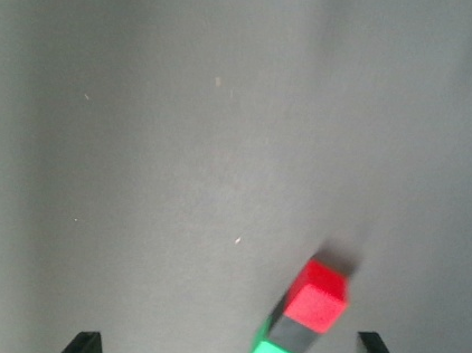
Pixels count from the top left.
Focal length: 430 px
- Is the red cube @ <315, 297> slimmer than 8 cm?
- yes
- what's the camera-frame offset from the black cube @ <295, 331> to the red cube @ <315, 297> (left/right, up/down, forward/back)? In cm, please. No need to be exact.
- right 1 cm, then up 3 cm, then back 2 cm
